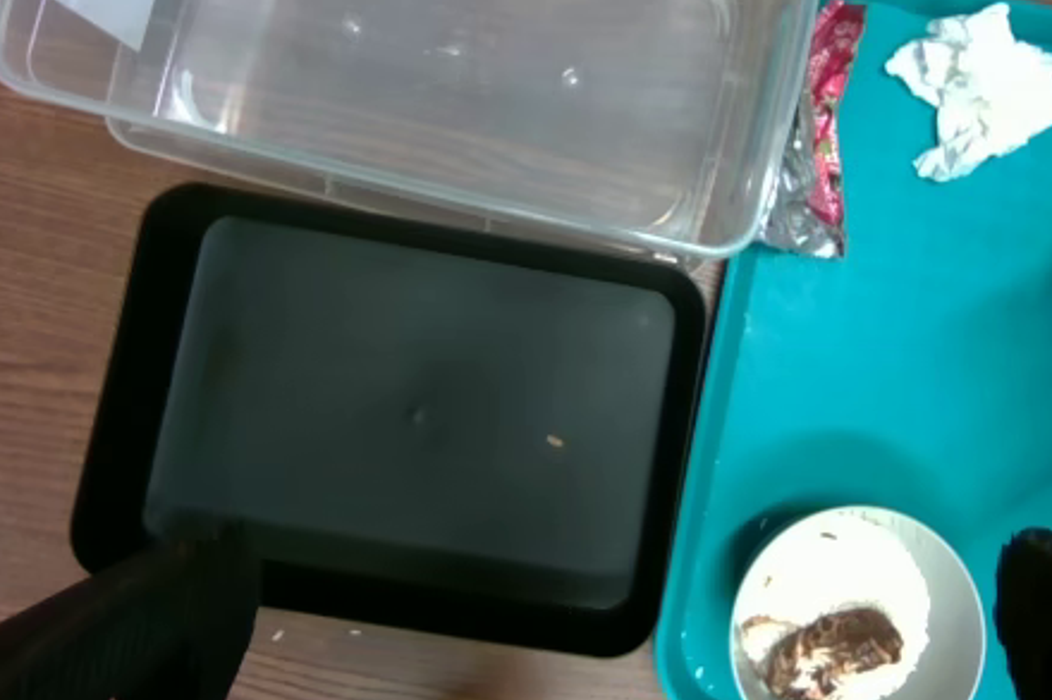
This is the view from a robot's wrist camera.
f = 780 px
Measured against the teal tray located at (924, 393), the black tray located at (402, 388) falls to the left in the image.
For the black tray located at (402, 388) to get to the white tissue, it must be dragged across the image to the right.
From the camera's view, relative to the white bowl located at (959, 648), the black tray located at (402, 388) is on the left.
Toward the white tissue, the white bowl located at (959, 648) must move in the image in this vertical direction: up.
